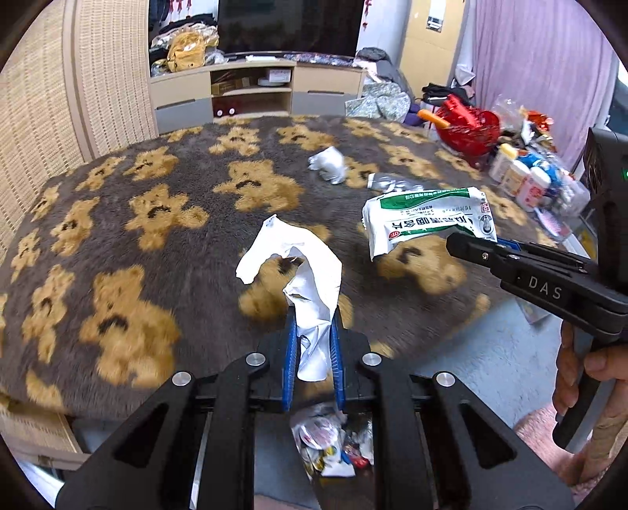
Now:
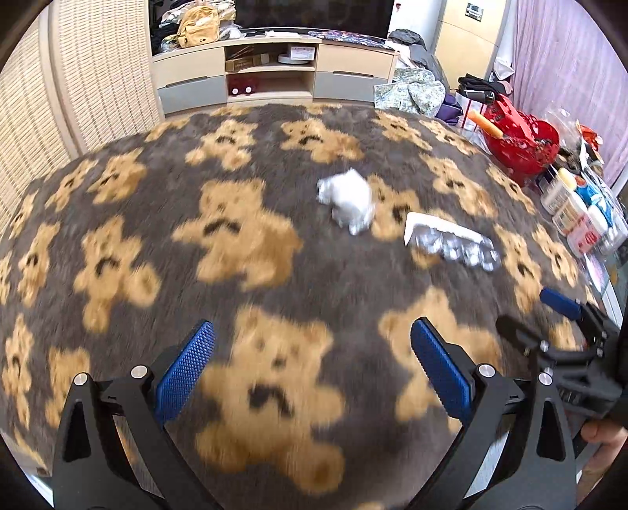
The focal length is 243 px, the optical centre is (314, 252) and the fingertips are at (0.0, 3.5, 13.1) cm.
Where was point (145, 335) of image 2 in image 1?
[198, 243]
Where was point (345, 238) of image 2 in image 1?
[330, 187]
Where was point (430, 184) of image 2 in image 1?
[388, 160]
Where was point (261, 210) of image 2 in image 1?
[273, 175]
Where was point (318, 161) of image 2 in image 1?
[307, 149]
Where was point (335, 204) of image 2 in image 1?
[321, 168]
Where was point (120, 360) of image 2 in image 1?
[176, 262]
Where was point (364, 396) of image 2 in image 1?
[355, 264]
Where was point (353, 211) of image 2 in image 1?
[333, 169]
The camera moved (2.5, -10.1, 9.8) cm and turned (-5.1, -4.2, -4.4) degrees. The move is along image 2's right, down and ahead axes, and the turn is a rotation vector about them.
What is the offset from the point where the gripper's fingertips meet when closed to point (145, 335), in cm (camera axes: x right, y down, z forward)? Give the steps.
In image 1: (198, 243)
Lens distortion: too large to triangulate
Depth ≈ 14.1 cm
Right of the camera ≈ -12.7 cm
Down from the camera ≈ 6.2 cm
From the fingertips = (right, down, depth) − fingertips = (-12.7, 6.2, 14.1) − (0.0, 3.5, 13.1) = (-12.7, 2.7, 1.0) cm
Between the fingers? no
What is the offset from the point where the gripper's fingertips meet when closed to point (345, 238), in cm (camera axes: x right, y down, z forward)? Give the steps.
In image 1: (330, 187)
Lens distortion: small
With the camera's turn undone = (330, 187) rotated by (5.1, 4.2, 4.4) degrees = (355, 165)
Shift in y = 165 − 238 = -73 px
Pixels from centre = 165 − 252 = -87 px
Depth = (focal length × move down − pixels from centre × move ahead) ÷ shift = (243 × (-10.1) − (-87) × 9.8) ÷ (-73) = (-2454.3 − (-852.6)) ÷ (-73) = -1601.7 ÷ (-73) = 21.9 cm
Right of the camera = (x − centre x) × depth ÷ focal length = (345 − 314) × 21.9 ÷ 243 = 2.8 cm
Down from the camera = (y − centre y) × depth ÷ focal length = (238 − 252) × 21.9 ÷ 243 = -1.3 cm
From the fingertips = (right, down, depth) − fingertips = (2.8, -1.3, 21.9) − (0.0, 3.5, 13.1) = (2.8, -4.8, 8.8) cm
Between the fingers? no
